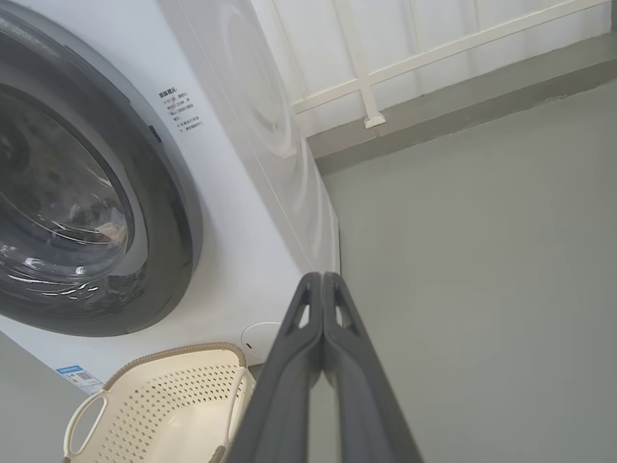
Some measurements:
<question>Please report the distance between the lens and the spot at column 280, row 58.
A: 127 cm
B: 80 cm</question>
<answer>A</answer>
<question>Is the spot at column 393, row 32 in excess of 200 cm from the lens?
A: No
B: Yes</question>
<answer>A</answer>
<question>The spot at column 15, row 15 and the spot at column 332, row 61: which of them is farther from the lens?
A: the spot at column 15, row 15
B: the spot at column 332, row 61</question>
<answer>B</answer>
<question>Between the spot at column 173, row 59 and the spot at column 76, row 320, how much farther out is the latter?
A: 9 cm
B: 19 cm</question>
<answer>B</answer>
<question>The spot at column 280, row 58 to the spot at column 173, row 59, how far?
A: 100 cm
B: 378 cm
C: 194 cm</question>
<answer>A</answer>
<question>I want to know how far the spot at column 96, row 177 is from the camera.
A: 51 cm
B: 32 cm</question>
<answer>A</answer>
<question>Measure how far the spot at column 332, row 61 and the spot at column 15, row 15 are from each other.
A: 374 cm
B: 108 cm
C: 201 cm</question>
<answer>B</answer>
